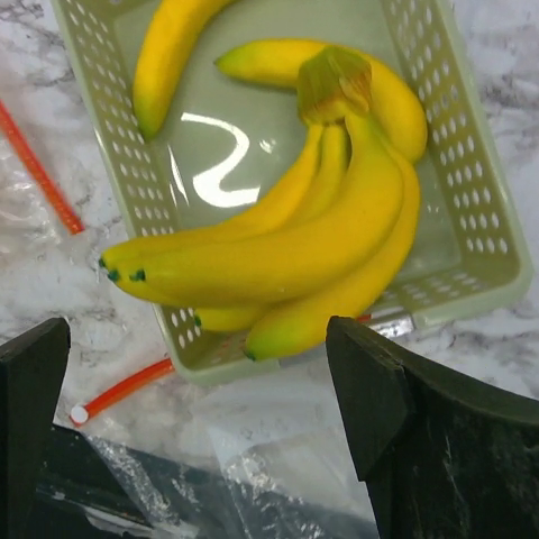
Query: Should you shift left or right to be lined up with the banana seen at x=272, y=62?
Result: right
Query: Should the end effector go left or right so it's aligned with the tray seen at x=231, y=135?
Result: right
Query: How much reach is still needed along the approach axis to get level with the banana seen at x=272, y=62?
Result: 21.3 centimetres
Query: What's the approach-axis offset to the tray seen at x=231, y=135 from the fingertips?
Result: 21.2 centimetres
